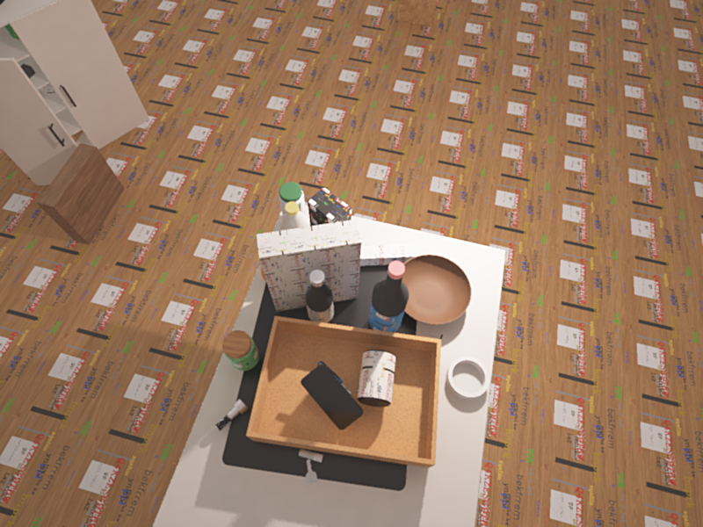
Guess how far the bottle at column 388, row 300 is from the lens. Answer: 90.4 cm
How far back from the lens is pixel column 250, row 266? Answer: 208.8 cm
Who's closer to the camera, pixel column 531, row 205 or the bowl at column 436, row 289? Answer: the bowl at column 436, row 289
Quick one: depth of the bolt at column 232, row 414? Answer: 97.2 cm
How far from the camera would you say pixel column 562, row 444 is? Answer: 174.5 cm
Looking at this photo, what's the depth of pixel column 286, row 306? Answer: 109.7 cm
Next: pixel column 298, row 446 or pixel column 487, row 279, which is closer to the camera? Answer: pixel column 298, row 446
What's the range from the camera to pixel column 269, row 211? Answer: 223.8 cm
